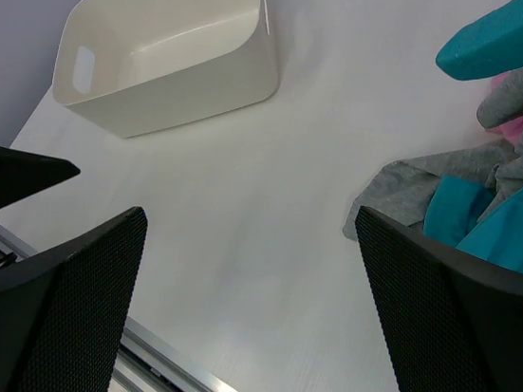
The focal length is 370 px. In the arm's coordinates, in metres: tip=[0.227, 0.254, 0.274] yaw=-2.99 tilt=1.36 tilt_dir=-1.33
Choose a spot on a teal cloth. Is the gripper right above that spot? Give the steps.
Teal cloth: at (513, 237)
Where the gripper would land: (348, 300)
Gap right in the picture ≈ 0.138 m
Gap up in the picture ≈ 0.029 m
Picture right, in the arm's axes = (cos(yaw), sin(yaw)) = (cos(-2.99), sin(-2.99)) = (-0.989, -0.151)
Picture up, in the arm's axes = (-sin(yaw), cos(yaw)) = (0.151, -0.989)
Move = gap right × picture right + gap up × picture up = 0.138 × (-0.989, -0.151) + 0.029 × (0.151, -0.989) = (-0.132, -0.050) m
New position = tip + move = (0.227, 0.254) + (-0.132, -0.050) = (0.095, 0.204) m
Length of the move = √((-0.132)² + (-0.050)²) = 0.141 m
Lined up (within 0.02 m)? 0.141 ≥ 0.02, so no
